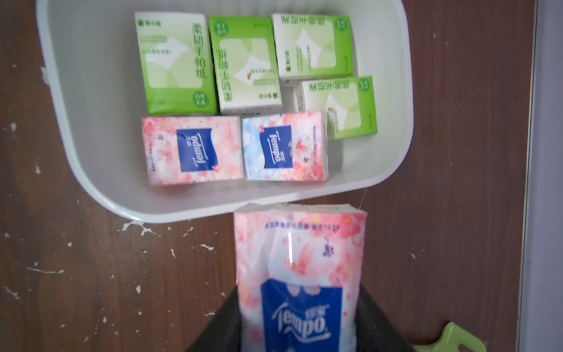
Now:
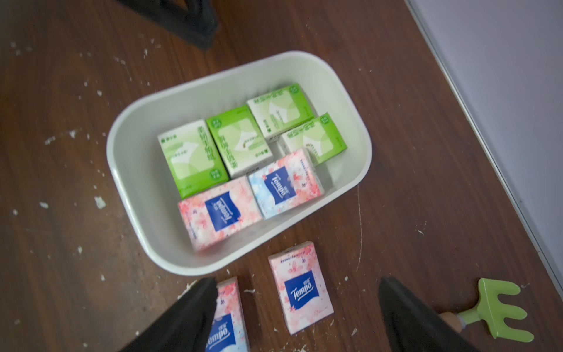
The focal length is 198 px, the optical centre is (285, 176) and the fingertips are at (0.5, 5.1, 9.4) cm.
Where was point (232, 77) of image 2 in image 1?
out of view
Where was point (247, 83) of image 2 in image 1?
out of view
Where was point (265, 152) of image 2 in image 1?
[274, 96]
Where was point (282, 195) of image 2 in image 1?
[275, 160]
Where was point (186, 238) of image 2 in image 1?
[143, 165]
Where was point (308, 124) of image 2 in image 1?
[342, 82]
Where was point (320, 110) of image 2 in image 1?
[363, 68]
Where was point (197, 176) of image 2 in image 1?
[175, 92]
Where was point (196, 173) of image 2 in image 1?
[175, 88]
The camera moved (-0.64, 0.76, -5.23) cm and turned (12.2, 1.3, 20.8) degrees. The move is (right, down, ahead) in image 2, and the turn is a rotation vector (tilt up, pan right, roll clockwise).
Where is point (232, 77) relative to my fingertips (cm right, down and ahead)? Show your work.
Same point in image 1: out of view, so can't triangulate
Estimated depth ≈ 22.3 cm
Right of the camera ≈ -6.0 cm
Down from the camera ≈ -10.5 cm
Offset = (right, down, depth) - fingertips = (-6.0, -10.5, 22.3) - (0.5, 5.1, 9.4) = (-6.5, -15.6, 12.9) cm
Between the fingers? no
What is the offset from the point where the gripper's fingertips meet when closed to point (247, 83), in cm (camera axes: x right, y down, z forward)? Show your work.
Same point in image 1: out of view, so can't triangulate
Estimated depth ≈ 23.9 cm
Right of the camera ≈ -4.7 cm
Down from the camera ≈ -10.6 cm
Offset = (right, down, depth) - fingertips = (-4.7, -10.6, 23.9) - (0.5, 5.1, 9.4) = (-5.2, -15.7, 14.5) cm
Between the fingers? no
